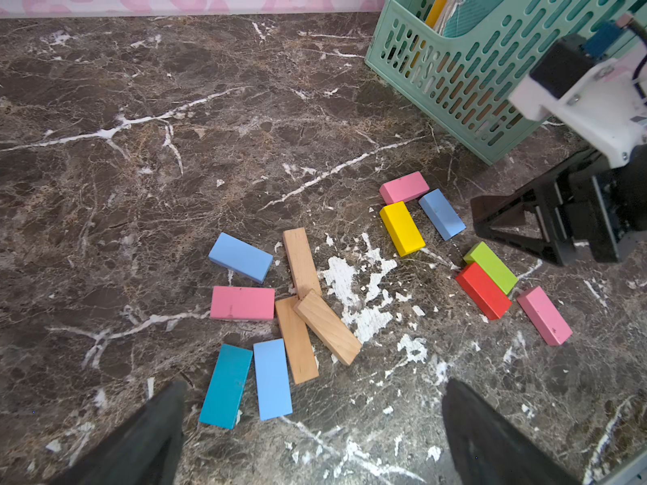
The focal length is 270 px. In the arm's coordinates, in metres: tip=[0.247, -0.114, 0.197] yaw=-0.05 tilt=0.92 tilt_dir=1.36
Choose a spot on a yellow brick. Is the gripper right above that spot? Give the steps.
Yellow brick: at (403, 231)
Going straight down, the gripper lands at: (275, 383)
Error right in the image ≈ 0.143 m
Error up in the image ≈ 0.155 m
Image right, in the arm's axes = (cos(yaw), sin(yaw)) = (cos(-0.05), sin(-0.05)) = (0.999, -0.050)
Image up, in the arm's axes = (-sin(yaw), cos(yaw)) = (0.050, 0.999)
Move = error right * image right + error up * image up = 0.143 * (0.999, -0.050) + 0.155 * (0.050, 0.999) = (0.151, 0.148) m
Goal = tip + move = (0.247, -0.114) + (0.151, 0.148) = (0.398, 0.034) m
Distance to move = sqrt(0.151^2 + 0.148^2) = 0.211 m
Lined up (within 0.02 m)? 0.211 >= 0.02, so no
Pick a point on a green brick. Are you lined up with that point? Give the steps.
Green brick: at (481, 255)
Going straight down, the gripper lands at: (275, 383)
Error right in the image ≈ 0.245 m
Error up in the image ≈ 0.133 m
Image right, in the arm's axes = (cos(yaw), sin(yaw)) = (cos(-0.05), sin(-0.05)) = (0.999, -0.050)
Image up, in the arm's axes = (-sin(yaw), cos(yaw)) = (0.050, 0.999)
Move = error right * image right + error up * image up = 0.245 * (0.999, -0.050) + 0.133 * (0.050, 0.999) = (0.251, 0.121) m
Goal = tip + move = (0.247, -0.114) + (0.251, 0.121) = (0.498, 0.007) m
Distance to move = sqrt(0.251^2 + 0.121^2) = 0.279 m
Lined up (within 0.02 m)? 0.279 >= 0.02, so no
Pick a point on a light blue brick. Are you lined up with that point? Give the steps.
Light blue brick: at (449, 224)
Going straight down, the gripper lands at: (275, 383)
Error right in the image ≈ 0.207 m
Error up in the image ≈ 0.169 m
Image right, in the arm's axes = (cos(yaw), sin(yaw)) = (cos(-0.05), sin(-0.05)) = (0.999, -0.050)
Image up, in the arm's axes = (-sin(yaw), cos(yaw)) = (0.050, 0.999)
Move = error right * image right + error up * image up = 0.207 * (0.999, -0.050) + 0.169 * (0.050, 0.999) = (0.215, 0.158) m
Goal = tip + move = (0.247, -0.114) + (0.215, 0.158) = (0.462, 0.044) m
Distance to move = sqrt(0.215^2 + 0.158^2) = 0.267 m
Lined up (within 0.02 m)? 0.267 >= 0.02, so no
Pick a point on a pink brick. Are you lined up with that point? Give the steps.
Pink brick: at (535, 302)
Going straight down, the gripper lands at: (275, 383)
Error right in the image ≈ 0.307 m
Error up in the image ≈ 0.082 m
Image right, in the arm's axes = (cos(yaw), sin(yaw)) = (cos(-0.05), sin(-0.05)) = (0.999, -0.050)
Image up, in the arm's axes = (-sin(yaw), cos(yaw)) = (0.050, 0.999)
Move = error right * image right + error up * image up = 0.307 * (0.999, -0.050) + 0.082 * (0.050, 0.999) = (0.311, 0.067) m
Goal = tip + move = (0.247, -0.114) + (0.311, 0.067) = (0.558, -0.047) m
Distance to move = sqrt(0.311^2 + 0.067^2) = 0.318 m
Lined up (within 0.02 m)? 0.318 >= 0.02, so no
